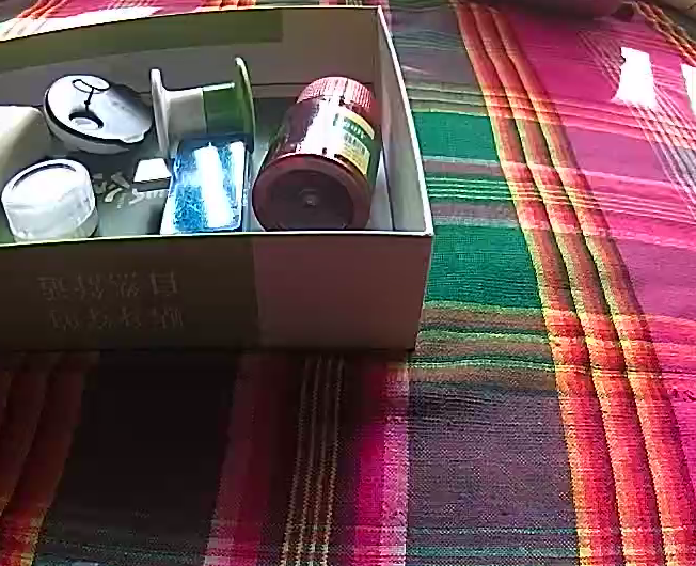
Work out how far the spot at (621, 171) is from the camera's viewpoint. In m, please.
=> about 0.234 m
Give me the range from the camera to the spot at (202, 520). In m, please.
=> about 0.125 m
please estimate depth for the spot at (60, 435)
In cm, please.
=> about 13.8 cm
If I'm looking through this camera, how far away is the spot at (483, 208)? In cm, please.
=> about 20.7 cm
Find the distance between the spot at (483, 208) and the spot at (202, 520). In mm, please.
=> about 131 mm
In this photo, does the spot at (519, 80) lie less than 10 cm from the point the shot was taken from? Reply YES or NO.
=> NO
